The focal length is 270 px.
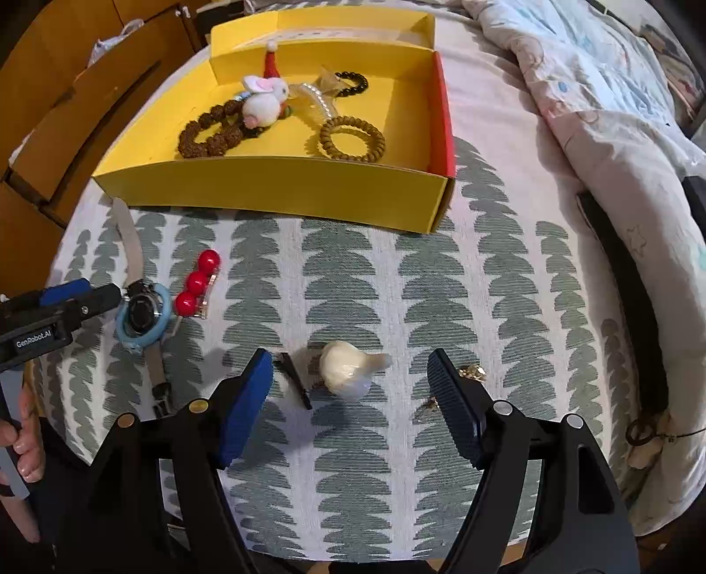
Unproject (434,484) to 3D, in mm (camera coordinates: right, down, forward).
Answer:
(55, 129, 135)

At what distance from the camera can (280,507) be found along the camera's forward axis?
13.4cm

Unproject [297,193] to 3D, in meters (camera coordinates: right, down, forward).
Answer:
(-0.033, -0.058, 0.167)

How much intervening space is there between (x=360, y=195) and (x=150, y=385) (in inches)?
8.34

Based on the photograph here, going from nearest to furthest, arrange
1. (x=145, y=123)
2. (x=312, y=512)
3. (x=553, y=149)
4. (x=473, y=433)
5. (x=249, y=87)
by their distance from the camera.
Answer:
(x=473, y=433), (x=312, y=512), (x=249, y=87), (x=145, y=123), (x=553, y=149)

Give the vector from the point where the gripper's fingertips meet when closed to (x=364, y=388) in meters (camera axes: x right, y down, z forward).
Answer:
(0.007, 0.019, 0.008)

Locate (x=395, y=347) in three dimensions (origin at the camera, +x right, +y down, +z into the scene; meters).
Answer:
(0.029, 0.040, 0.167)

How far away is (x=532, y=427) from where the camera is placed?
0.062m

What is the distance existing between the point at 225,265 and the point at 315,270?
0.247 feet

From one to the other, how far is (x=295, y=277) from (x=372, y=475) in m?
0.141

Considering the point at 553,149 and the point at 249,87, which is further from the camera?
the point at 553,149

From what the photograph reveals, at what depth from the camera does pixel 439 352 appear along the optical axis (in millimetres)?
109

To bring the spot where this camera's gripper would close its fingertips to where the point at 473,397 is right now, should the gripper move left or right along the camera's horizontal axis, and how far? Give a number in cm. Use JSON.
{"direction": "right", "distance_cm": 4.1}

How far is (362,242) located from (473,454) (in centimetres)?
14.4

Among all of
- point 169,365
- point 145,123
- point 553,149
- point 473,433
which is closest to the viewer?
point 473,433

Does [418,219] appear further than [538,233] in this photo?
No

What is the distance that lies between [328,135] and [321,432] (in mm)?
216

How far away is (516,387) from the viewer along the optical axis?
0.151m

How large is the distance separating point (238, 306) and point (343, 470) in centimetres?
13.3

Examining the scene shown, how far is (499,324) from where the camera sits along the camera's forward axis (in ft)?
0.546

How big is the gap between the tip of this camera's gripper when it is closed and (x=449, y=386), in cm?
5.3

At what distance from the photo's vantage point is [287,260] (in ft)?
0.611

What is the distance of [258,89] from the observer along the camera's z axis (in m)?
0.196

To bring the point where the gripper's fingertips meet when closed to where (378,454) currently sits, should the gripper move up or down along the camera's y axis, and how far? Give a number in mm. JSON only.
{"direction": "down", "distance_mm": 70}

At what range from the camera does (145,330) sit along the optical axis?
175mm

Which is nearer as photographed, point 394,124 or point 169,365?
point 169,365

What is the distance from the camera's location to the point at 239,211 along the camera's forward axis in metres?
0.213
